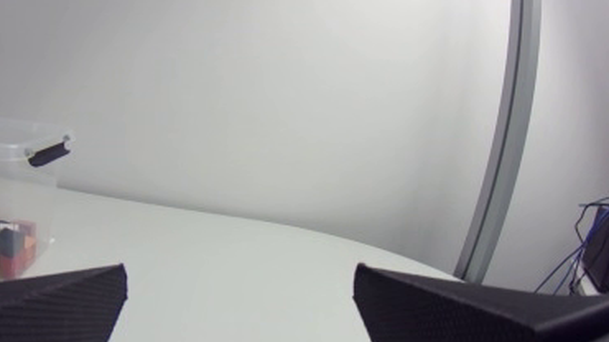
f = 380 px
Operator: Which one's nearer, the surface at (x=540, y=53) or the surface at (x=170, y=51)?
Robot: the surface at (x=170, y=51)
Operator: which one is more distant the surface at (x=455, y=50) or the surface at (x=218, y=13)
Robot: the surface at (x=455, y=50)
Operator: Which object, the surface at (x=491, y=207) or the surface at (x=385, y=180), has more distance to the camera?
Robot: the surface at (x=385, y=180)
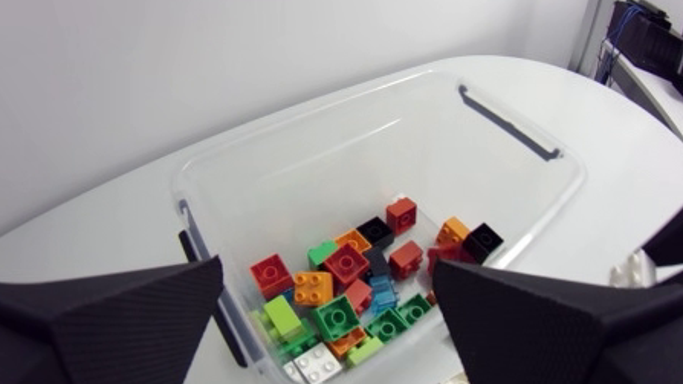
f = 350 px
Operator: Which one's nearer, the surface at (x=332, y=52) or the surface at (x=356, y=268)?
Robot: the surface at (x=356, y=268)
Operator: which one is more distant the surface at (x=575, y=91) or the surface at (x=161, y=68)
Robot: the surface at (x=575, y=91)
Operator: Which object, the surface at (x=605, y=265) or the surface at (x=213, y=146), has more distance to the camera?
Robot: the surface at (x=213, y=146)
